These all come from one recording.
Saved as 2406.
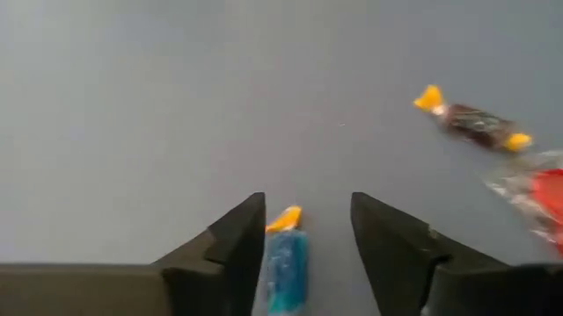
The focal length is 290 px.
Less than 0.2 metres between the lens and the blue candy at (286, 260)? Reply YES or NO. YES.
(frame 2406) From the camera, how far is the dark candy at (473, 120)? 0.144 metres.
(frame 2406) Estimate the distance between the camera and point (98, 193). 0.150 metres.
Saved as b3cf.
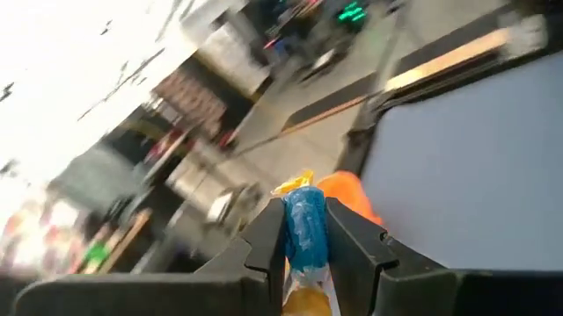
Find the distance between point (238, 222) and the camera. 3.285 metres.
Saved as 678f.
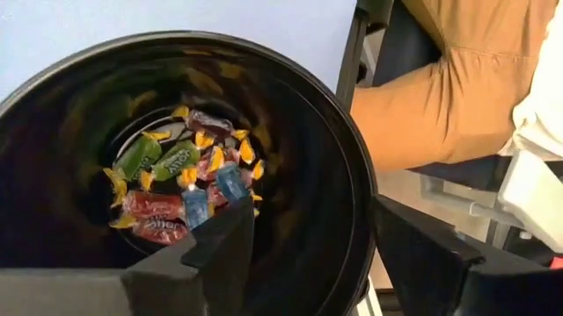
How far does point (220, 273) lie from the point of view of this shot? 0.071 metres.
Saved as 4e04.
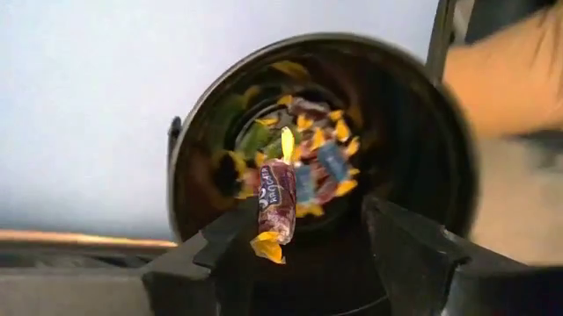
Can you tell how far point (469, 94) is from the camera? 0.485 metres.
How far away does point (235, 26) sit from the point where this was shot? 0.229 metres.
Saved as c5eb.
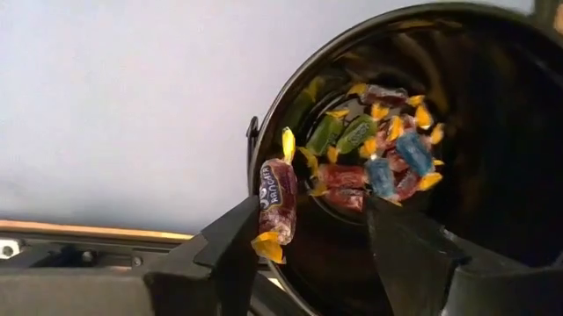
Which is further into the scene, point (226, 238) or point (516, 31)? Point (516, 31).
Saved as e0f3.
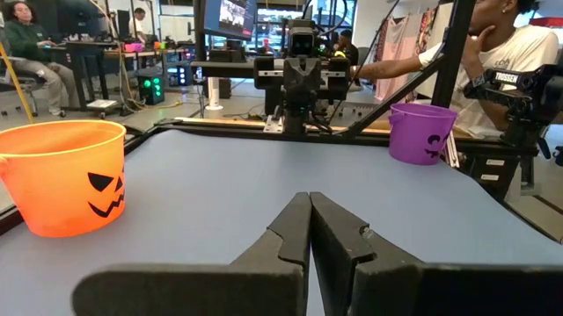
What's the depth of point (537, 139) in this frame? 0.746 metres.
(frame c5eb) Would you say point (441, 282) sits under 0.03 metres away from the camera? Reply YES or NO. NO.
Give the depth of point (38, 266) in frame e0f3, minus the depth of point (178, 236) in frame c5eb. 0.061 metres.
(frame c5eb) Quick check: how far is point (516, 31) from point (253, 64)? 0.164 metres.
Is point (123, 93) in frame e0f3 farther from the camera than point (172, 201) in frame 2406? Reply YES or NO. YES.
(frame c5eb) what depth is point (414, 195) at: 0.212 metres.
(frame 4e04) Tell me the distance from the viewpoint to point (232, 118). 0.215 metres.
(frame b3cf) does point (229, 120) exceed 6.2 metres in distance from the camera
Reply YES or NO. NO.
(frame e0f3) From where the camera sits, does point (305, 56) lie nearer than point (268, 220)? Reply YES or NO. NO.
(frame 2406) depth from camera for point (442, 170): 0.136 metres.
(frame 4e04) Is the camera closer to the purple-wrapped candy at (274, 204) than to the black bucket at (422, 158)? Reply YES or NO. YES.
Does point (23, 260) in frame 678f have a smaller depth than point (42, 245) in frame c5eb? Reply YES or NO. YES.
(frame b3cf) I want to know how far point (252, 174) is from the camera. 3.997 metres.
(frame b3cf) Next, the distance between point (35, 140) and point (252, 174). 2.512 metres.
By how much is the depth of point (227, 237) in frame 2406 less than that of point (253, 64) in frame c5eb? 0.156 metres.
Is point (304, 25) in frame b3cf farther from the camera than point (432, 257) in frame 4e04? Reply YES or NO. YES.
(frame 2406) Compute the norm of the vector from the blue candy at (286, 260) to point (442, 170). 0.086 metres.
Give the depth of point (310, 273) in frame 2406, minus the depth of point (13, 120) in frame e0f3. -3.574 metres.
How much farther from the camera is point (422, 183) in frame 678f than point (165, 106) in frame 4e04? 0.669 metres.
